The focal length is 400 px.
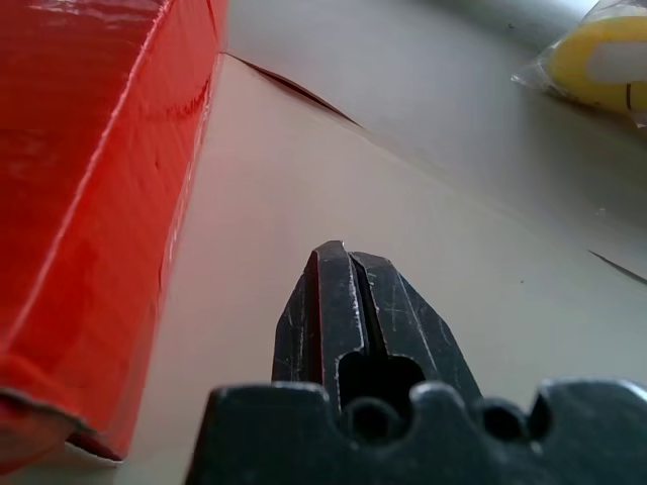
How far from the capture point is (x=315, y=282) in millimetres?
76

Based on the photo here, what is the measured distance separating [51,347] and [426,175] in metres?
0.164

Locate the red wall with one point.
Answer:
(91,182)

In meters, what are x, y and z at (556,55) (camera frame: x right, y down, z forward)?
(0.140, -0.109, 0.232)

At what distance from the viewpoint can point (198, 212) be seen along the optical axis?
157 mm

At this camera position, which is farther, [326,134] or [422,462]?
[326,134]

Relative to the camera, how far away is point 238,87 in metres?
0.209

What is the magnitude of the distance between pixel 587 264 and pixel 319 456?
0.175m

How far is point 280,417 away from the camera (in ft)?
0.177

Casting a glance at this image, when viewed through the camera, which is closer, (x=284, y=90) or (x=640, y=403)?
(x=640, y=403)

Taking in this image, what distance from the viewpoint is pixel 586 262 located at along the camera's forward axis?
6.91 inches

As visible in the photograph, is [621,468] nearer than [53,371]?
Yes

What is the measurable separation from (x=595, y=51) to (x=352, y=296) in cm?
23.3

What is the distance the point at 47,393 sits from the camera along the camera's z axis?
3.19 inches

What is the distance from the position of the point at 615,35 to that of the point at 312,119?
0.546 feet

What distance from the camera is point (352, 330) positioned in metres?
0.065

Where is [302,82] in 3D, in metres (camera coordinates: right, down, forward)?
(-0.008, -0.088, 0.221)

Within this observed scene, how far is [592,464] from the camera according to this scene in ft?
0.155
